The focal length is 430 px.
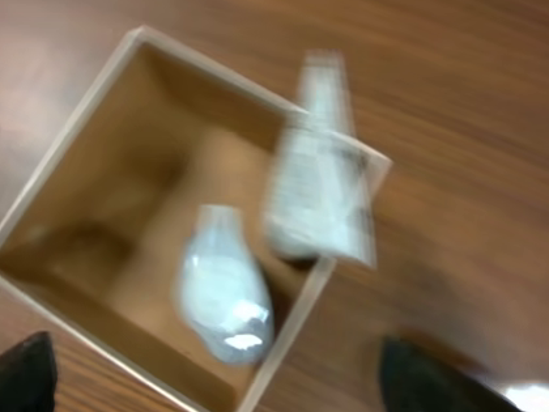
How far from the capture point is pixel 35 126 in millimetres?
366

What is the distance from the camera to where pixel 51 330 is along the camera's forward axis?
334 mm

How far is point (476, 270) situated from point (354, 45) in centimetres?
22.1

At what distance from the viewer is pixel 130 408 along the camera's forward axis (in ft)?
1.068

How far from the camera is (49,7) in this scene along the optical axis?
39.1 centimetres

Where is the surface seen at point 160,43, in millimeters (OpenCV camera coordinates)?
(-78, -110, 279)

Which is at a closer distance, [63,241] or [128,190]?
[63,241]

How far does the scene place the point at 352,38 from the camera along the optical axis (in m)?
0.398

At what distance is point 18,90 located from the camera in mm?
372

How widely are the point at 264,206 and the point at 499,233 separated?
0.194 m

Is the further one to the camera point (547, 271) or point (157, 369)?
point (547, 271)

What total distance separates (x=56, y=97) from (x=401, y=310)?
0.355 m

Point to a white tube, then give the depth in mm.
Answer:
(318,179), 180 mm

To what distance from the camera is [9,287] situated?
239mm

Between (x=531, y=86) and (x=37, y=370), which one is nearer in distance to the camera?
(x=37, y=370)

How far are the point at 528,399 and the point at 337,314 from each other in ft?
0.504

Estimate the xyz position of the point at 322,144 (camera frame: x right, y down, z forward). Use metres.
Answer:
(0.018, -0.024, 0.171)

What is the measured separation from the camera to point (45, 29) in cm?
38.6
